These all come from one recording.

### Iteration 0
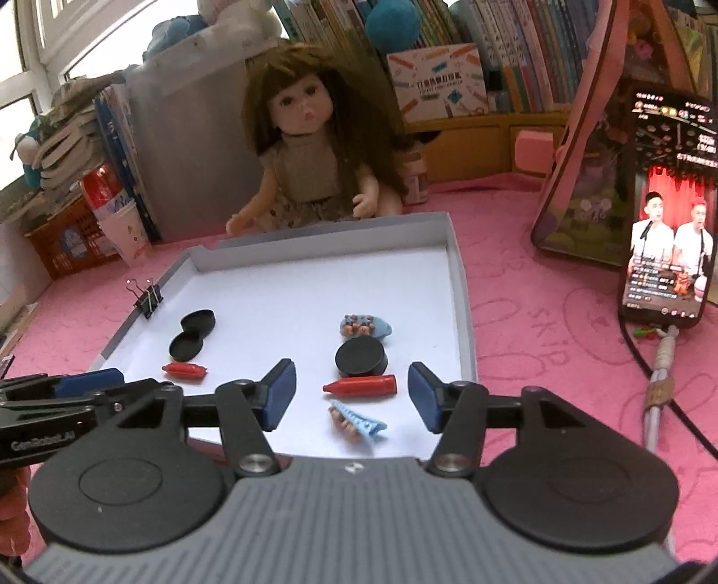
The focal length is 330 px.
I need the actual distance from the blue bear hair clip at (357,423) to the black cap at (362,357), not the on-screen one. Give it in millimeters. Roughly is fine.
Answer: About 50 millimeters.

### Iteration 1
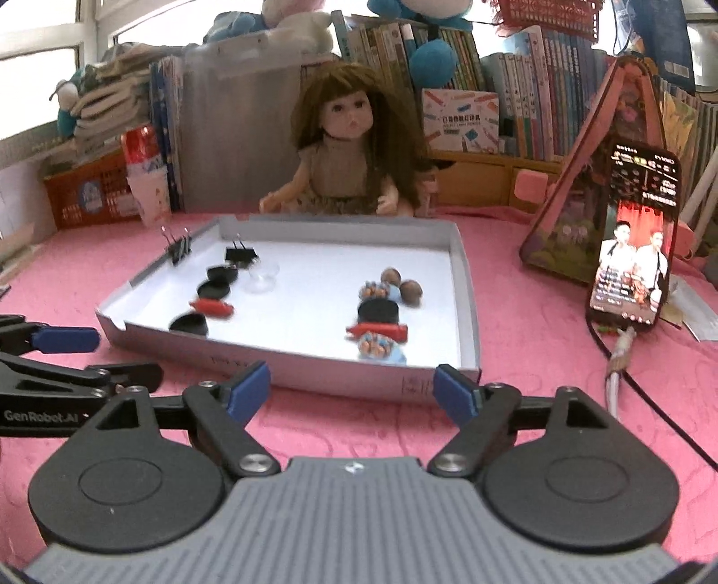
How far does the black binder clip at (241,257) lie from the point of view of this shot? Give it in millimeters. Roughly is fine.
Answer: About 346 millimeters.
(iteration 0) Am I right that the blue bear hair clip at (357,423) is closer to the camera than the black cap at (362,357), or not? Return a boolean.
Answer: True
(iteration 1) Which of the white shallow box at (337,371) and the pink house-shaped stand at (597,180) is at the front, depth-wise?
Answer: The white shallow box.
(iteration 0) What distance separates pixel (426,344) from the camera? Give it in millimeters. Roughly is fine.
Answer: About 224 millimeters.
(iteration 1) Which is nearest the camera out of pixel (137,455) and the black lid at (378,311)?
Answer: Pixel (137,455).
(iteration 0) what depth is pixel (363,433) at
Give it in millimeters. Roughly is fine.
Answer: About 171 millimeters.
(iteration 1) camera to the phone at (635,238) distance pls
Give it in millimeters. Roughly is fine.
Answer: About 218 millimeters.
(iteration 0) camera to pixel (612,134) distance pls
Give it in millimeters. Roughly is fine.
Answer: About 176 millimeters.
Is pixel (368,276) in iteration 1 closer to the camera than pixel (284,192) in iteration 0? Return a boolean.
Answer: True
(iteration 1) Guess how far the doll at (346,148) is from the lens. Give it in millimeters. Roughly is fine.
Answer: About 408 millimeters.
